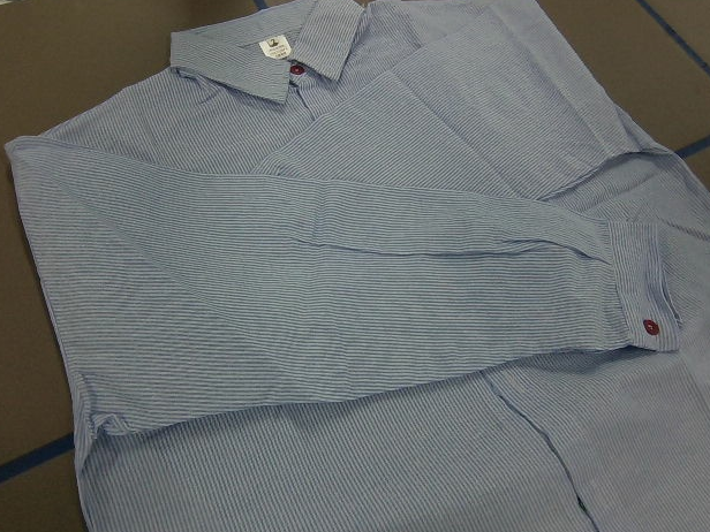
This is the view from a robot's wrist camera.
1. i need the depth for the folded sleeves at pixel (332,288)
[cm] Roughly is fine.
I'd say 40 centimeters.
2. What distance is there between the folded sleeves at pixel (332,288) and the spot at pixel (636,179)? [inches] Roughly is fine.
It comes to 12 inches.
